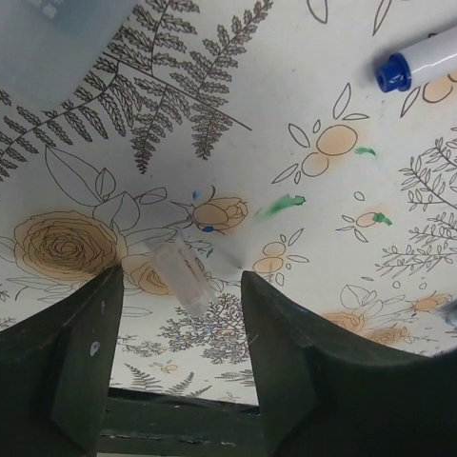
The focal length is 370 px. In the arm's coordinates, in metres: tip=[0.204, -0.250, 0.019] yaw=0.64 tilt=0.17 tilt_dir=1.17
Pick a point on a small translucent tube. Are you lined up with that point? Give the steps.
Small translucent tube: at (173, 259)
Going straight down, the gripper lands at: (180, 277)
Offset right in the image: about -0.002 m
Offset up in the image: about 0.010 m
Image right, in the arm's axes = (cos(yaw), sin(yaw)) = (cos(0.64), sin(0.64)) = (0.802, 0.597)
Image up, in the arm's axes = (-sin(yaw), cos(yaw)) = (-0.597, 0.802)
Move = offset right * image right + offset up * image up = -0.002 * (0.802, 0.597) + 0.010 * (-0.597, 0.802) = (-0.008, 0.007) m
Target = tip + move = (0.204, -0.250) + (-0.008, 0.007) = (0.196, -0.243) m
Length of the move = sqrt((-0.008)^2 + 0.007^2) = 0.011 m
Lined up (within 0.02 m)? 0.011 < 0.02, so yes
